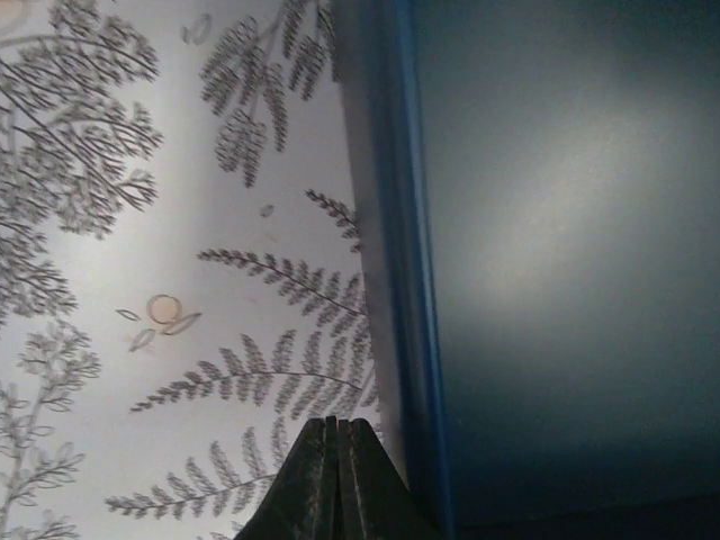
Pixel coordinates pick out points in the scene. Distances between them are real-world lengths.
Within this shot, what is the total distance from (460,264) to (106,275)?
8.0 centimetres

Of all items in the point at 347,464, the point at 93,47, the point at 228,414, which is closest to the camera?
the point at 347,464

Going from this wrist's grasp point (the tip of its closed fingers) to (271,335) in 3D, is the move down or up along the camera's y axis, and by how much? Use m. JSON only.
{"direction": "up", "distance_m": 0.019}

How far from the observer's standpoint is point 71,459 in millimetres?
116

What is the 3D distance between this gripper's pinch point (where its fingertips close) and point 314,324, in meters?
0.03

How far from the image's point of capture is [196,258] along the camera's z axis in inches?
4.22

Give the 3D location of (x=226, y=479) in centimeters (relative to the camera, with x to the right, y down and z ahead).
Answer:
(-3.4, 5.3, 12.1)

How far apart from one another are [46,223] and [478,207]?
3.75 inches

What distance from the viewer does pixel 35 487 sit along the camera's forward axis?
117mm

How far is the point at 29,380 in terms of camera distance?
0.11 meters

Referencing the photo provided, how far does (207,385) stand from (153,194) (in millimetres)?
46

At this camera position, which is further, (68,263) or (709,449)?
(709,449)

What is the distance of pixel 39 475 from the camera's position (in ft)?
0.38

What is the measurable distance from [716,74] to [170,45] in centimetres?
11.4

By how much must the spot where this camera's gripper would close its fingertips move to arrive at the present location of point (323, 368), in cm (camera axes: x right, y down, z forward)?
(-0.4, -1.1, 2.1)

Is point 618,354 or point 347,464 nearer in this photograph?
point 347,464

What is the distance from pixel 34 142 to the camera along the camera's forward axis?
0.322 feet

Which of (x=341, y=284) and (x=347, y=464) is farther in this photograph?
(x=341, y=284)

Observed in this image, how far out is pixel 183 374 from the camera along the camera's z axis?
4.47 inches

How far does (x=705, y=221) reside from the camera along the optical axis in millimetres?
114

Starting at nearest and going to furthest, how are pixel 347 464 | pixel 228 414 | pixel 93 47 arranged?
pixel 347 464, pixel 93 47, pixel 228 414

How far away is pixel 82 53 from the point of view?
3.75 inches

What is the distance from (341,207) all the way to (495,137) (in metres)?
0.04

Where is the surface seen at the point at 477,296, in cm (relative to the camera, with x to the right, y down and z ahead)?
(2.7, 0.6, 11.4)

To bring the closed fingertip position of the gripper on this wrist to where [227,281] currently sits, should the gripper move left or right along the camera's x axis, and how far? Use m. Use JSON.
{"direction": "left", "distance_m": 0.026}

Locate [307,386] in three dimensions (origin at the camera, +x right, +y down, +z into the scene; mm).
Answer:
(-13, 28, 117)
